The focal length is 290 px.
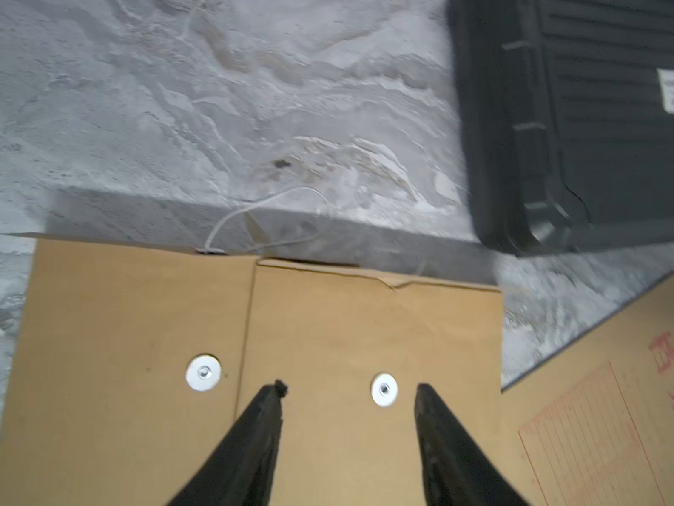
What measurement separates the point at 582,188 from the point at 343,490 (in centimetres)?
29.8

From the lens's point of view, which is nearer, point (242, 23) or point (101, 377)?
point (101, 377)

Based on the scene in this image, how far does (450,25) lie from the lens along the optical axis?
295 millimetres

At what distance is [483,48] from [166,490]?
42.4cm

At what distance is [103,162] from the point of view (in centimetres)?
22.1

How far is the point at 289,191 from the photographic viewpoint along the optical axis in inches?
9.75

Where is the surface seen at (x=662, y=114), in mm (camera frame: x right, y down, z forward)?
(302, -119, 247)

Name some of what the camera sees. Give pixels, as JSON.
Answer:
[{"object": "loose white string", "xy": [221, 223]}]

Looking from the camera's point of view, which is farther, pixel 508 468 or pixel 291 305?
pixel 508 468

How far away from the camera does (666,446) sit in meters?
0.316

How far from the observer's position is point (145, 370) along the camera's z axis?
0.703ft

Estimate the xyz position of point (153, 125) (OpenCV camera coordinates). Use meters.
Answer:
(-0.145, -0.095, 0.229)

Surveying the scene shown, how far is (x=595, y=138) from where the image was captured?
22.6 cm

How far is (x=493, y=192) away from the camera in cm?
25.3

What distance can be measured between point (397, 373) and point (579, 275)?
0.235 m

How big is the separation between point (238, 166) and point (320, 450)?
0.746 ft

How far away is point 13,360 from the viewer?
20.0 cm
